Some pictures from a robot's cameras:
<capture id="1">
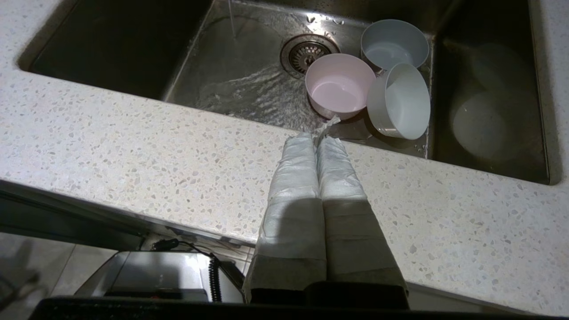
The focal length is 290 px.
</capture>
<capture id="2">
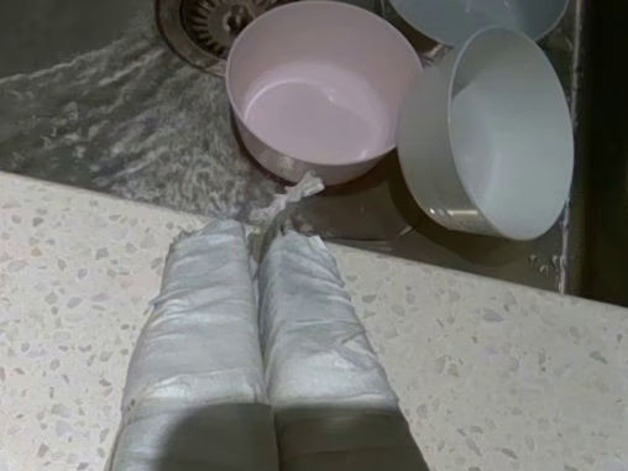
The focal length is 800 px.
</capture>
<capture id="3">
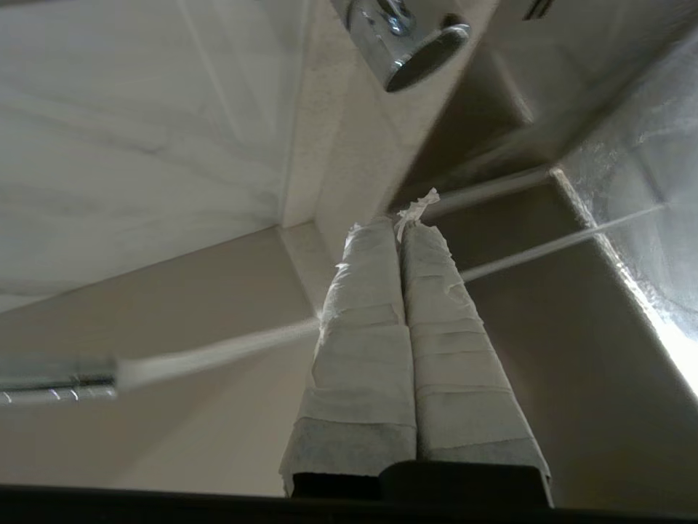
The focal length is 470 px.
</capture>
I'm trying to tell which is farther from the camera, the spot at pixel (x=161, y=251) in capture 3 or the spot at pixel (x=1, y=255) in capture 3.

It would be the spot at pixel (x=161, y=251) in capture 3.

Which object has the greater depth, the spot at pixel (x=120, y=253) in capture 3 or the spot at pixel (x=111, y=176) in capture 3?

The spot at pixel (x=120, y=253) in capture 3 sits farther back.

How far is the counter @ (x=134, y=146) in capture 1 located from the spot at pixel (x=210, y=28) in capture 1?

About 0.434 m apart.

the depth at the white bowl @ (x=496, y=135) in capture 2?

Maybe 0.484 m.

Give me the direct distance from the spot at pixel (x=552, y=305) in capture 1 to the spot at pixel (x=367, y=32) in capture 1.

It comes to 0.462 m.

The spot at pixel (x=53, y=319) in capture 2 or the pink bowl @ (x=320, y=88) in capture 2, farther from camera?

It's the pink bowl @ (x=320, y=88) in capture 2.

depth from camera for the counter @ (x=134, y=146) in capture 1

About 0.231 m from the camera.

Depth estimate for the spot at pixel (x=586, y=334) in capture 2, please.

Looks like 0.238 m.

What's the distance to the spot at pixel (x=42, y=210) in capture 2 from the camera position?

Around 0.221 m.

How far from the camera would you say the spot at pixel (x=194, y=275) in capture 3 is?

Around 0.559 m.

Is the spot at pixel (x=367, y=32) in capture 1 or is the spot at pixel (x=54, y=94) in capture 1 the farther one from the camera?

The spot at pixel (x=367, y=32) in capture 1, by depth.

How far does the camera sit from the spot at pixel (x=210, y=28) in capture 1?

0.580 m or so.

